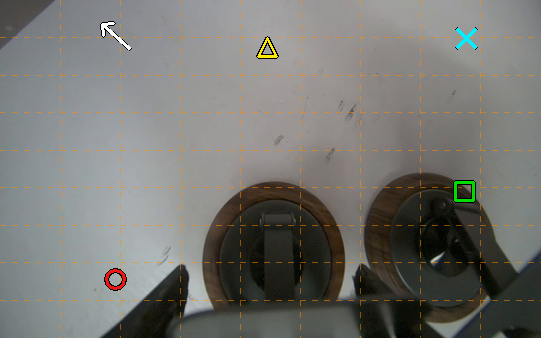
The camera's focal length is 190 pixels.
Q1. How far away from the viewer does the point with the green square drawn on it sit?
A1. 13.9 centimetres, roughly.

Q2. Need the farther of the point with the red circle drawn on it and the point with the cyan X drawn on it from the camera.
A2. It would be the point with the cyan X drawn on it.

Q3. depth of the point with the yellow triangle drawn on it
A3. I'd estimate 15.4 centimetres.

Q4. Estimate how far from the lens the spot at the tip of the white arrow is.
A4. About 14.8 centimetres.

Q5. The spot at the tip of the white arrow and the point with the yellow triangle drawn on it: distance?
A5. Just about 13.0 centimetres.

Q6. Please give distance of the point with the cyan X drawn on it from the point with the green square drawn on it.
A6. roughly 13.0 centimetres

